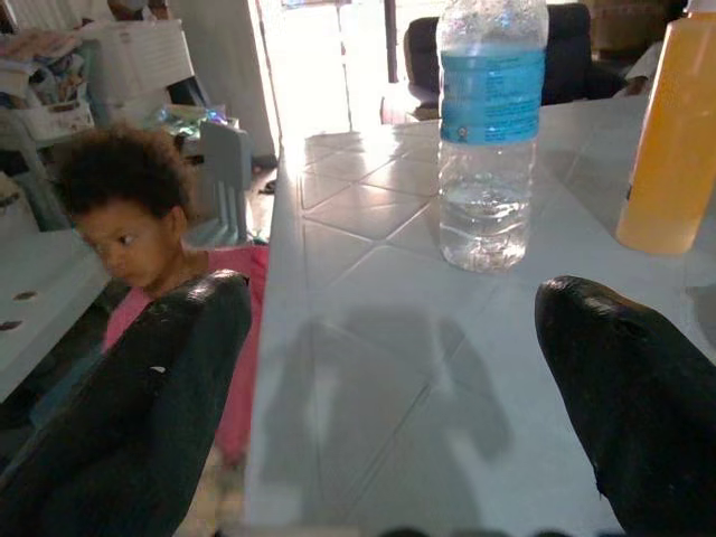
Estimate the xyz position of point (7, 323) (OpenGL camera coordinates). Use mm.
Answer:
(-617, -99, -781)

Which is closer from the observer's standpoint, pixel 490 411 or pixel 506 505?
pixel 506 505

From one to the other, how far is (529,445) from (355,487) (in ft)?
0.246

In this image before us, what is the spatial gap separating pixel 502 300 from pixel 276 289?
15.2cm

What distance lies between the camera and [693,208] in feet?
0.999

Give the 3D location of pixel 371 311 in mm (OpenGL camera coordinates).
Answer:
(6, -28, -285)

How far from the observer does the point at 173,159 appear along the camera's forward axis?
2.270 ft

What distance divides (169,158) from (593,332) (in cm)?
71.2

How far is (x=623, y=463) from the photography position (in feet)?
0.231

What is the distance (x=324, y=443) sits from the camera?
0.200 metres

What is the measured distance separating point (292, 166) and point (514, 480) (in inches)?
18.68

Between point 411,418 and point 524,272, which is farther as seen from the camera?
point 524,272

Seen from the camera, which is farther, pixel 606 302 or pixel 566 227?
pixel 566 227

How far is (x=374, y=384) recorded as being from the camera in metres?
0.230

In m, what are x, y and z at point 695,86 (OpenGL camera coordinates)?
(0.201, 0.109, -0.272)

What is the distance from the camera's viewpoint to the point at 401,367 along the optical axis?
23.9cm

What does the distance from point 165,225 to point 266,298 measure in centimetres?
45.6

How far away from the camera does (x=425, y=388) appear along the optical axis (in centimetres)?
22.4

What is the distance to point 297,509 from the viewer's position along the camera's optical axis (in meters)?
0.174

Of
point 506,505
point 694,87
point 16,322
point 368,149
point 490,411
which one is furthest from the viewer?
point 16,322

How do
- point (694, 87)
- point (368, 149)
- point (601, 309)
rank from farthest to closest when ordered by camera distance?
1. point (368, 149)
2. point (694, 87)
3. point (601, 309)

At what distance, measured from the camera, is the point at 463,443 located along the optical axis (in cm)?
19.4
